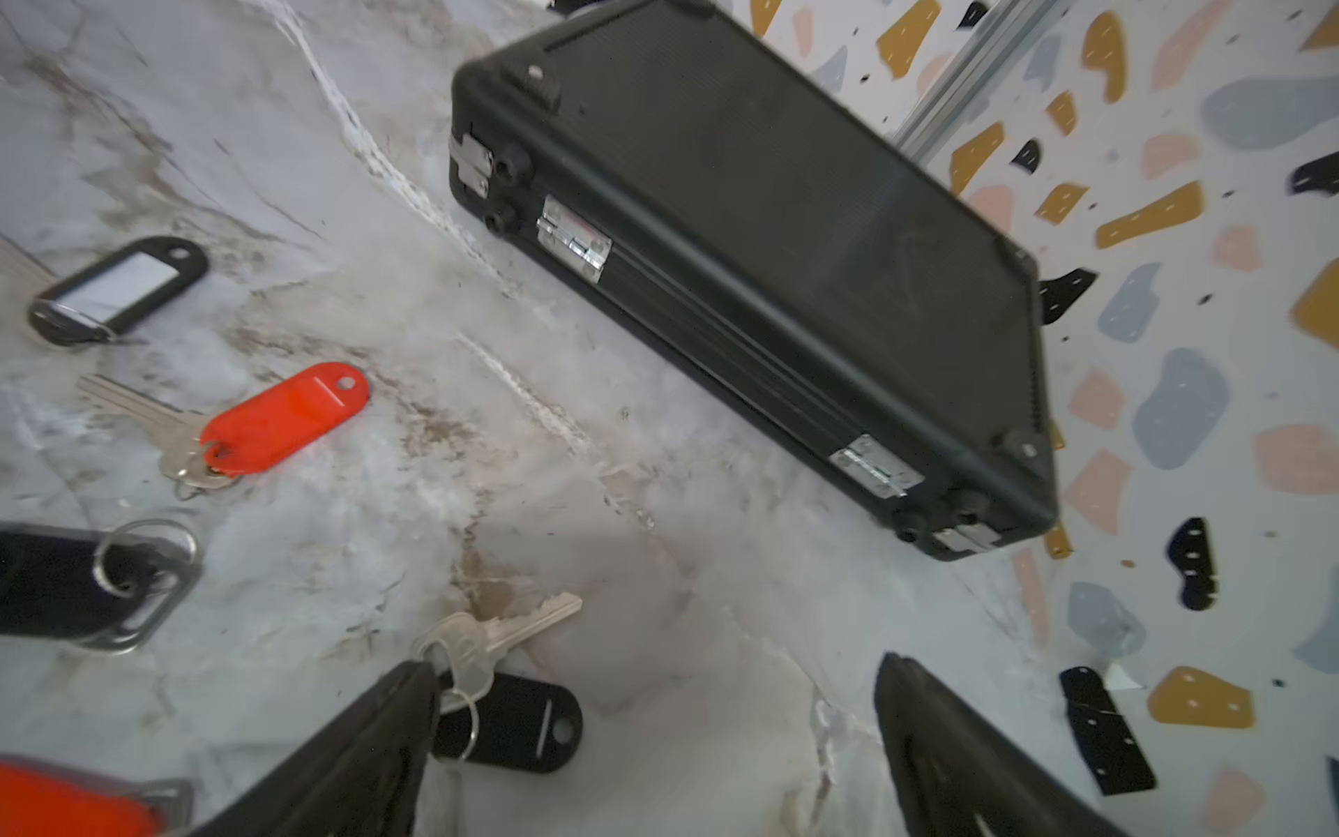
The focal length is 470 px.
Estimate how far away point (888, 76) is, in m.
0.41
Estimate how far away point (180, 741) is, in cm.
11.7
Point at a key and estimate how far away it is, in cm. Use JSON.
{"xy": [476, 643], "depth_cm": 14.7}
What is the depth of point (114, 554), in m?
0.12
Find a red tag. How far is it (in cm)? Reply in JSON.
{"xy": [253, 434], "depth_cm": 14.9}
